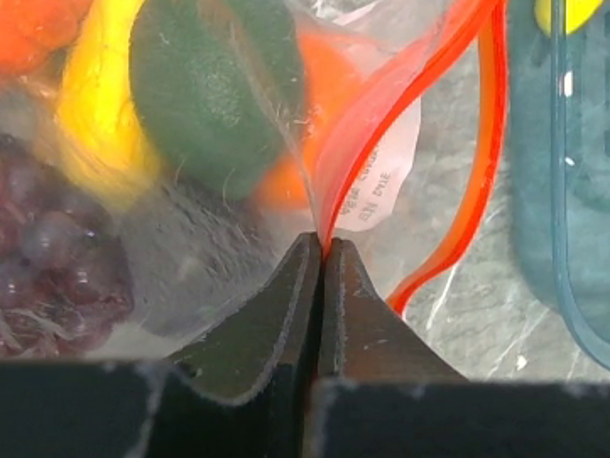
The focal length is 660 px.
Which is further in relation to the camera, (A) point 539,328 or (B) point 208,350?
(A) point 539,328

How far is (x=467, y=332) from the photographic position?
0.42 meters

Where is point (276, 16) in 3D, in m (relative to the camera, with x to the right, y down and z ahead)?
(-0.011, -0.080, 0.245)

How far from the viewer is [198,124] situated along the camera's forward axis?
241mm

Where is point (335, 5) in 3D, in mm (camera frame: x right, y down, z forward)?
(17, -126, 365)

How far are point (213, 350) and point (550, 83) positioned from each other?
0.40 meters

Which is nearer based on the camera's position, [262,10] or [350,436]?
[350,436]

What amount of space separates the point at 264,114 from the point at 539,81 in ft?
0.85

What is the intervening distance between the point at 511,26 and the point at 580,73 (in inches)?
2.63

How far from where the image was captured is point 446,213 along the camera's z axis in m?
0.41

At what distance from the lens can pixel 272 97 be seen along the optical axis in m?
0.24

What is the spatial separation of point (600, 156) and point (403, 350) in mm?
422

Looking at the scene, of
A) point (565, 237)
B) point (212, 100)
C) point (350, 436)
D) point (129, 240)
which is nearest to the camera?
point (350, 436)

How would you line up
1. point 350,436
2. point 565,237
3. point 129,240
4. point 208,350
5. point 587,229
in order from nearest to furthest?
point 350,436
point 208,350
point 129,240
point 565,237
point 587,229

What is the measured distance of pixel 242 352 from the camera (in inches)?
3.35

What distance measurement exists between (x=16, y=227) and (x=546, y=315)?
13.29 inches

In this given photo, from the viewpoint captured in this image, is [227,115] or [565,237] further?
[565,237]

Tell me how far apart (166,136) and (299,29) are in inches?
2.56

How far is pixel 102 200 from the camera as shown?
0.27 meters

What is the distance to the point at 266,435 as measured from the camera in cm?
5.6

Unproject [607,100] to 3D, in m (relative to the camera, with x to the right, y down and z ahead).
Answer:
(0.215, -0.091, 0.449)

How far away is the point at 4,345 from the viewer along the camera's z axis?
0.28m

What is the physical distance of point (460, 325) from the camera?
1.385ft
